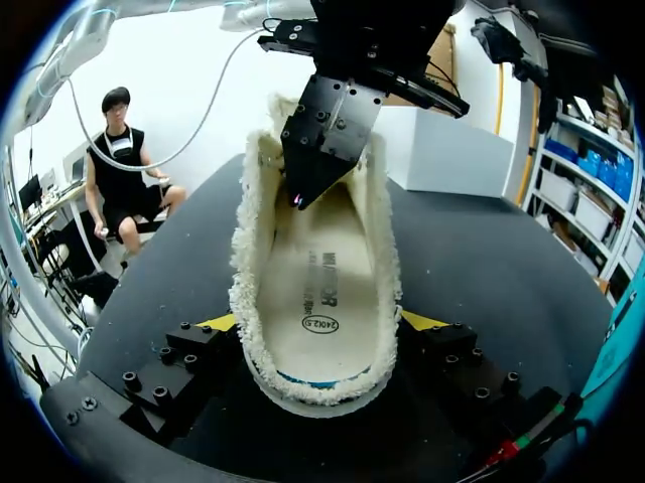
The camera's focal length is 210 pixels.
camera distance difference the surface at column 221, row 231 vs the surface at column 388, row 362:
6 in
the surface at column 327, row 135 vs the surface at column 241, row 159 nearer:
the surface at column 327, row 135
distance the surface at column 388, row 362 to the surface at column 309, row 110:
5 in
the surface at column 184, row 194 depth estimate:
46 in
the surface at column 309, row 110 depth value:
4 in
the surface at column 391, row 289 camera range:
3 in
3D distance between the surface at column 184, row 194 and the surface at column 241, row 159:
37 in
